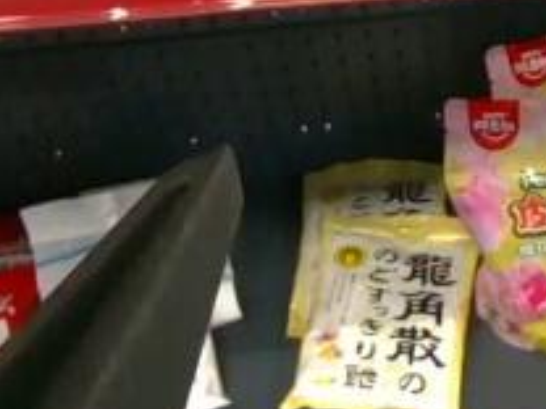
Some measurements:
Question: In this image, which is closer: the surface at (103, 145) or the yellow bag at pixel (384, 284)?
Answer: The yellow bag at pixel (384, 284).

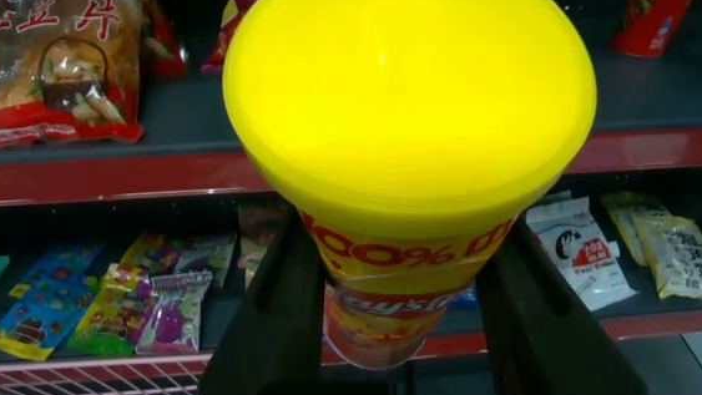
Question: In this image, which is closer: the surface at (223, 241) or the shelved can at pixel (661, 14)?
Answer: The shelved can at pixel (661, 14).

